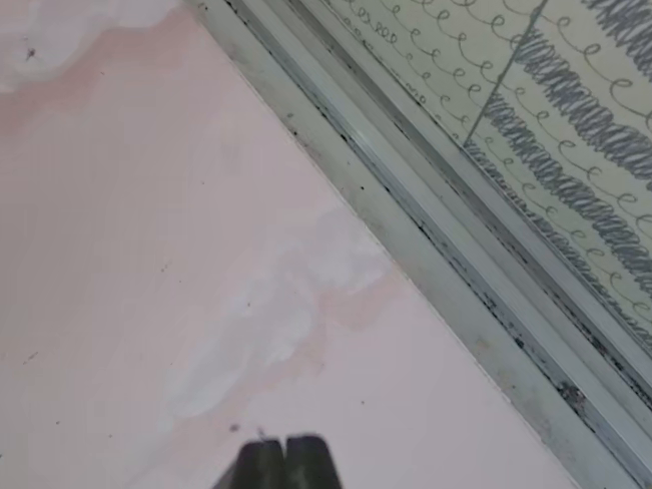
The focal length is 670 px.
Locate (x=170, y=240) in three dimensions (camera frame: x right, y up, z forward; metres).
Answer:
(-0.073, 0.004, 0.315)

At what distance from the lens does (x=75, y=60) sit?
0.332 meters

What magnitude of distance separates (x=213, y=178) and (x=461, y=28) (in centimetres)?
13.5

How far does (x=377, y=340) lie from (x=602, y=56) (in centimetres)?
14.4

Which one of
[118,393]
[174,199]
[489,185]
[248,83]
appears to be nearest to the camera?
[118,393]

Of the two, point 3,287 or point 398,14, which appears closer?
point 3,287

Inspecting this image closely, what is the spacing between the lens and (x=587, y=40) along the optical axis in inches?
9.75

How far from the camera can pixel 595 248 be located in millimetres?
344

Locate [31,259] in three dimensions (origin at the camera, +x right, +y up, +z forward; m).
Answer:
(-0.136, -0.005, 0.307)

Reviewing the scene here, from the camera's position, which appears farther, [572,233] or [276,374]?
[572,233]

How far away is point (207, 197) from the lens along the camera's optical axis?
12.64 inches

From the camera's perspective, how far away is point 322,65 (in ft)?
1.189

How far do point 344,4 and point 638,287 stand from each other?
208mm

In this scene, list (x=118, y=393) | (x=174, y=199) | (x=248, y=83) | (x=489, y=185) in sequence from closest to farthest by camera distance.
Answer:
(x=118, y=393) → (x=174, y=199) → (x=248, y=83) → (x=489, y=185)

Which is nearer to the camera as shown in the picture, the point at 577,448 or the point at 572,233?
the point at 577,448

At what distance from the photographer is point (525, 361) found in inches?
12.74

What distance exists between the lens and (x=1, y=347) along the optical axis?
0.976 feet

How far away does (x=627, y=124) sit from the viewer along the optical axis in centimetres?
26.3

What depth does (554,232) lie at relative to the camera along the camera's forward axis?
36.9 cm

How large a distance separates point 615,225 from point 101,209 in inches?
9.26

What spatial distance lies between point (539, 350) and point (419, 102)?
0.462 ft

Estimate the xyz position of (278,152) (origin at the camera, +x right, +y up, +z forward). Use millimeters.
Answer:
(-24, 44, 329)

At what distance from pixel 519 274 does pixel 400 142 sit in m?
0.085
